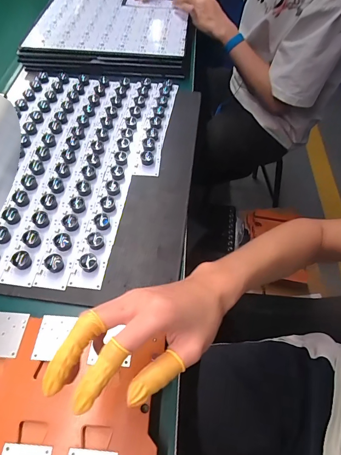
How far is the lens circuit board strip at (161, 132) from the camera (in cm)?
58.8
